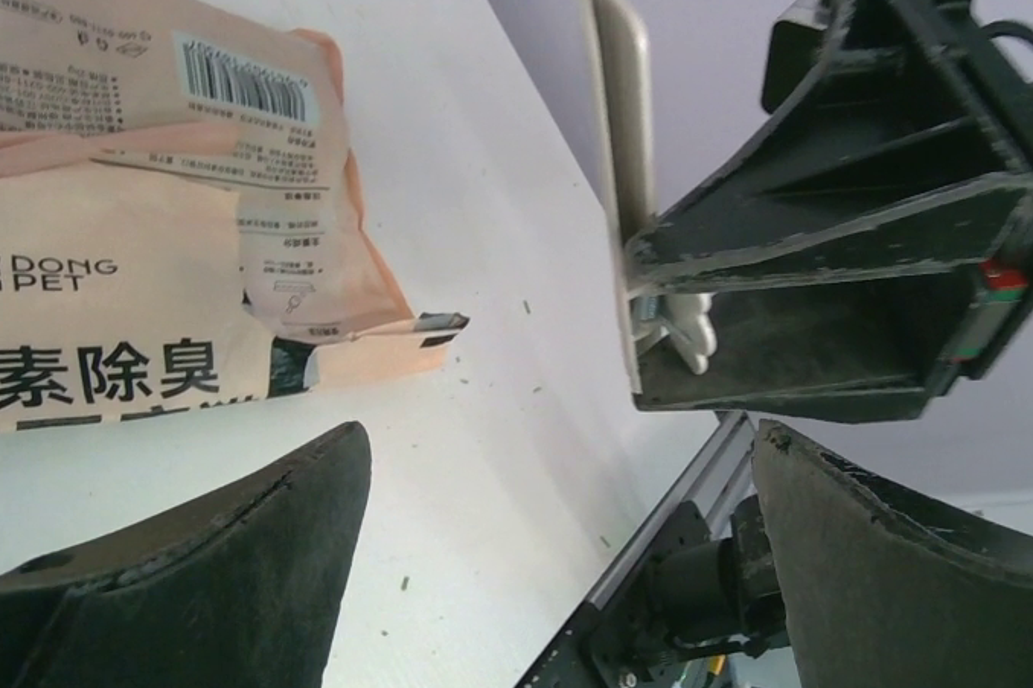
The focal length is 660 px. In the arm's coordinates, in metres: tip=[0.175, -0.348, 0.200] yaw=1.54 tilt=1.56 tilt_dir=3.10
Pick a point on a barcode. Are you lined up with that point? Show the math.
Barcode: pixel (224, 76)
Going straight down, the gripper lands at: (191, 615)
Offset right in the picture ≈ -0.085 m, after correcting for the viewing angle (in raw pixels, the point is right of the landing spot)
Offset up in the picture ≈ 0.223 m
Picture right, in the arm's axes = (cos(yaw), sin(yaw)) = (cos(1.54), sin(1.54)) = (0.031, 1.000)
Picture up, in the arm's axes = (-sin(yaw), cos(yaw)) = (-1.000, 0.031)
Move = offset right * picture right + offset up * picture up = -0.085 * (0.031, 1.000) + 0.223 * (-1.000, 0.031) = (-0.226, -0.078) m
Target = tip + move = (0.175, -0.348) + (-0.226, -0.078) = (-0.051, -0.426) m
Distance to move = sqrt((-0.226)^2 + (-0.078)^2) = 0.239 m
Lined up (within 0.02 m)? 0.239 >= 0.02, so no
